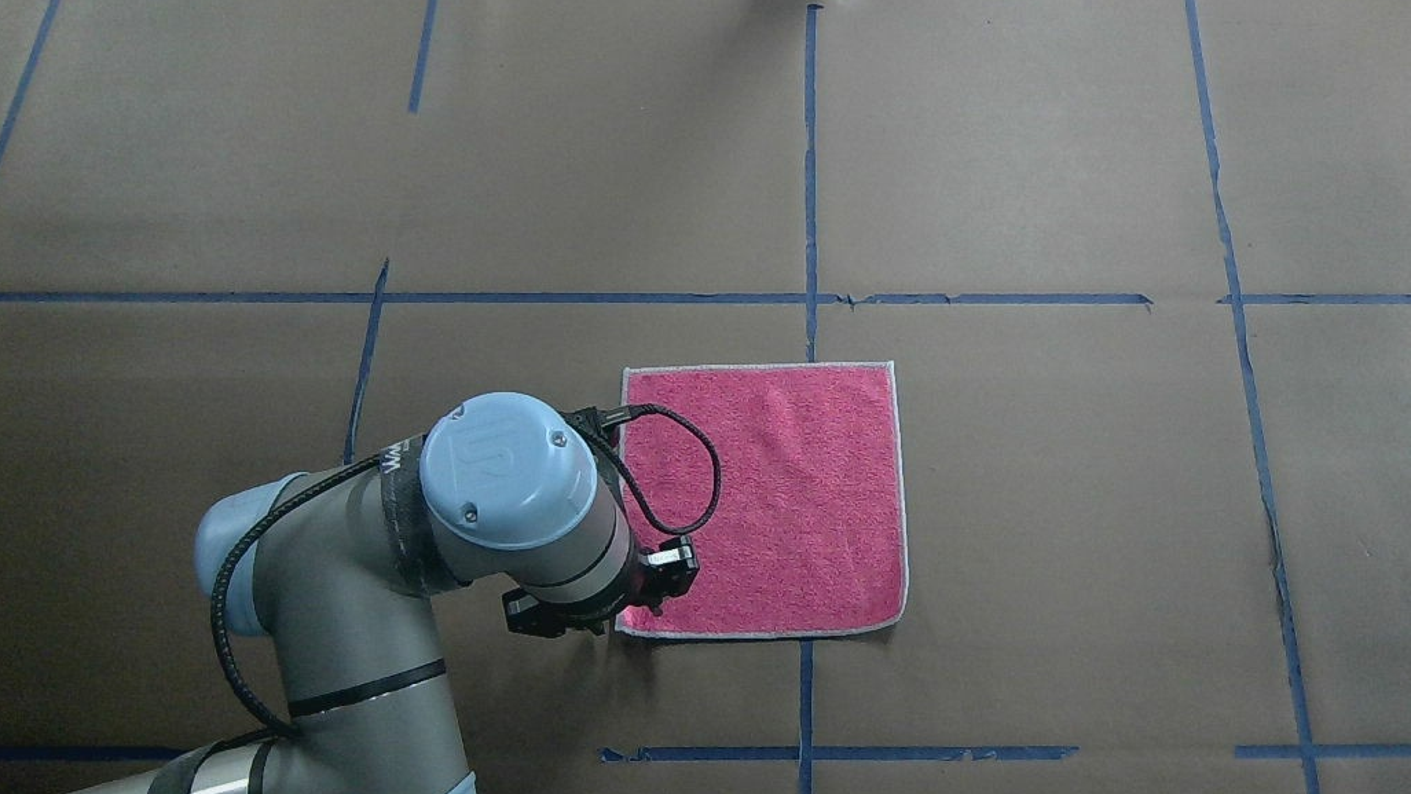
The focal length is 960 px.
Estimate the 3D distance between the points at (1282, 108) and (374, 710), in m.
0.965
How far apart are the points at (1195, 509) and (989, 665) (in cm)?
22.7
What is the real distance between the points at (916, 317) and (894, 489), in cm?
16.9
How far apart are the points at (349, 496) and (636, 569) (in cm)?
19.8
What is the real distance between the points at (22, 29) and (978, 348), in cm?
103.0
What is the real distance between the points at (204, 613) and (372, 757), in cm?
44.3
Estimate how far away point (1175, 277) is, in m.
0.908
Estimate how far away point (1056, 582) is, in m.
0.808
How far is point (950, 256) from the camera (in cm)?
91.9
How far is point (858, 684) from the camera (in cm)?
77.6
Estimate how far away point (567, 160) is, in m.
0.945
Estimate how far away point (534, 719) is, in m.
0.762
